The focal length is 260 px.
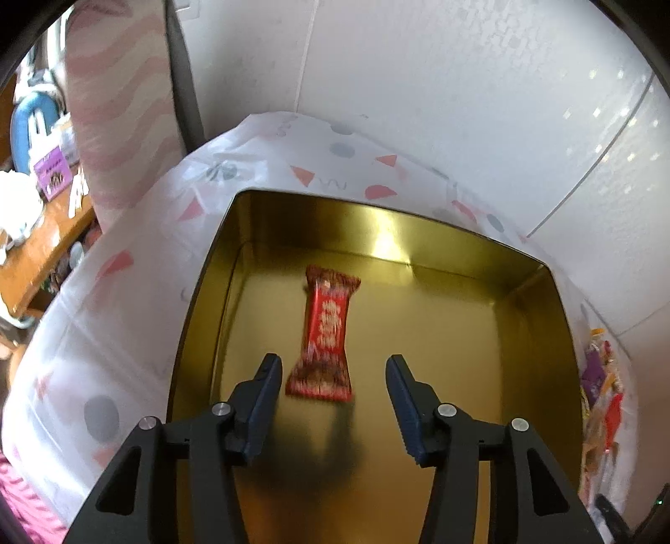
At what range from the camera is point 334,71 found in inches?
9.67

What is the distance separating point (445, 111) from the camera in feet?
0.778

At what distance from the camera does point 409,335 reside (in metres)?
0.172

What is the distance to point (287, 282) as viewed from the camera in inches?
6.73

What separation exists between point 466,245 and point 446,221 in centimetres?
8.0

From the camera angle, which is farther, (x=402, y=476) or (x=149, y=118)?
(x=149, y=118)

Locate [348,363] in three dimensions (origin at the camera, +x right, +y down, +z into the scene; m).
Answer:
(0.009, 0.046, 0.154)

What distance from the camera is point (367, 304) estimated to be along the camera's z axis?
0.176m

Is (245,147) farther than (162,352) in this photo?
Yes

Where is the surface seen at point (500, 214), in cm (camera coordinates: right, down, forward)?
(23.8, -10.6, 30.0)

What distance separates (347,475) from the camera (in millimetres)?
120

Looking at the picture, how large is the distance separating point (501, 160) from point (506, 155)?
0.037ft

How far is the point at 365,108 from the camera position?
0.910 ft

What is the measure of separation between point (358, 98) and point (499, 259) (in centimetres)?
26.3

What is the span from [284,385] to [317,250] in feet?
0.325

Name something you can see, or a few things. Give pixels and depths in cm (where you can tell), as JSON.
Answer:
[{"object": "wooden desk", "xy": [38, 251]}, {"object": "pink curtain", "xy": [117, 117]}, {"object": "small red candy packet", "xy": [325, 335], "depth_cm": 14.6}, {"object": "gold tin", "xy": [377, 222], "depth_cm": 16.5}]

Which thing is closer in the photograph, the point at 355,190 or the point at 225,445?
the point at 225,445

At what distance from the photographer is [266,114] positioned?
0.275 m
